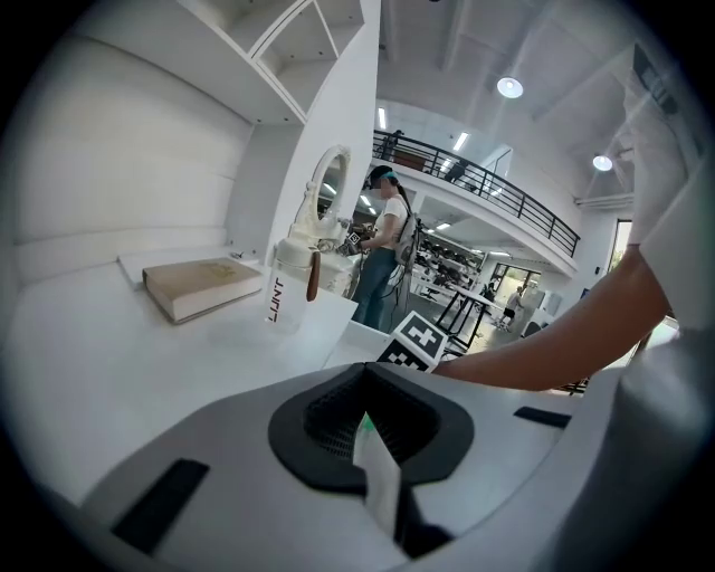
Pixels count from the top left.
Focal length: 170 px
Ranking the spot at pixel (350, 171) and the spot at pixel (350, 380) by depth, the farther comes out as the spot at pixel (350, 171).
The distance from the camera to the spot at pixel (248, 317) is 28.6 centimetres.
The straight-line distance between the spot at pixel (350, 380) and the spot at pixel (248, 317) is 28.8 centimetres.
As the crow flies, the spot at pixel (377, 372) to the spot at pixel (245, 263) is 57.3 centimetres.
The estimated depth of the spot at pixel (245, 263) from the camera is 49.3 centimetres.
The spot at pixel (488, 218) appears at a camera distance of 347.6 centimetres.
Seen from the camera, the spot at pixel (377, 372) lies at a depth of 9.0 centimetres.
Looking through the camera, the spot at pixel (228, 341) is about 21.6 centimetres away.
